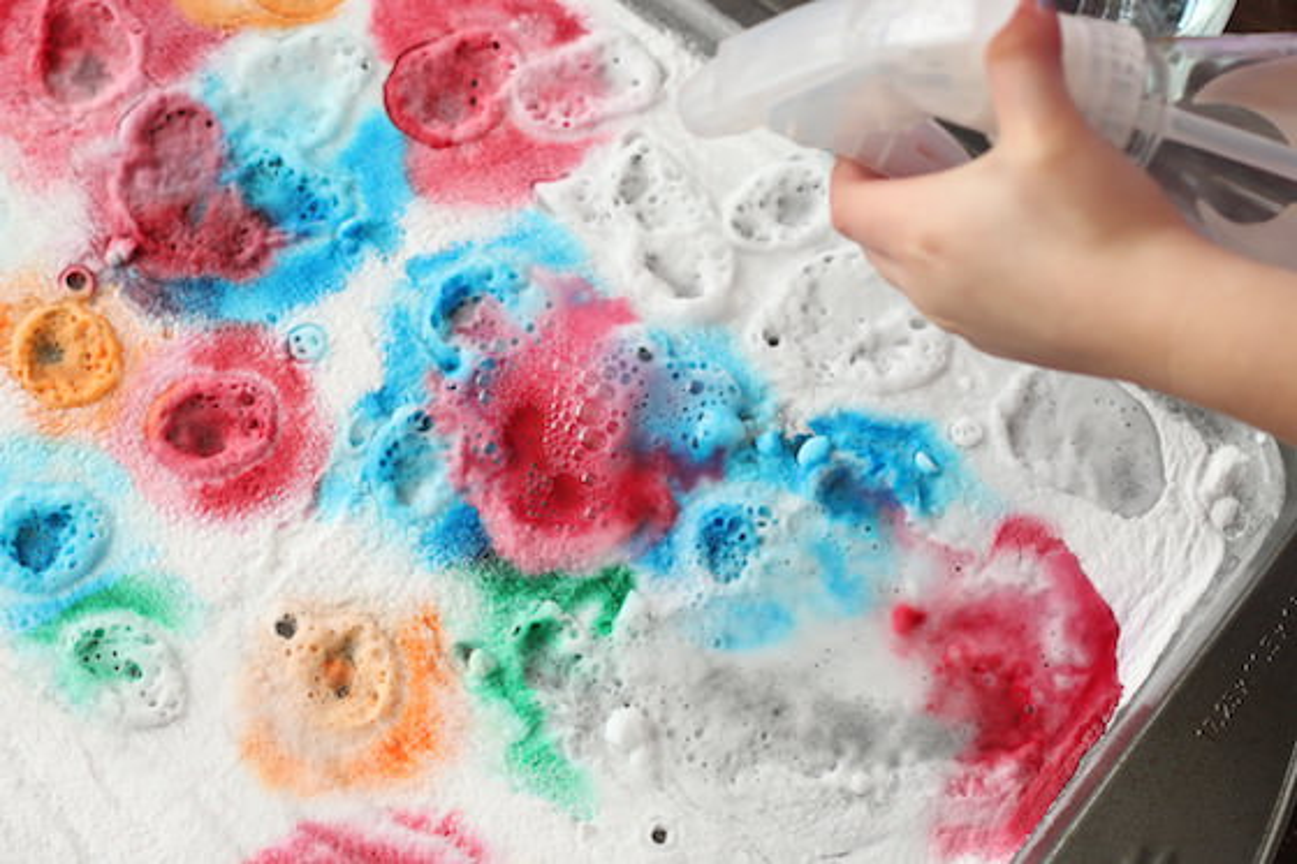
Determine the physical width of the circular foam ring at (x=214, y=425). Use millimeters. Roughly is fine. Spell it out.

Thirty-six millimetres.

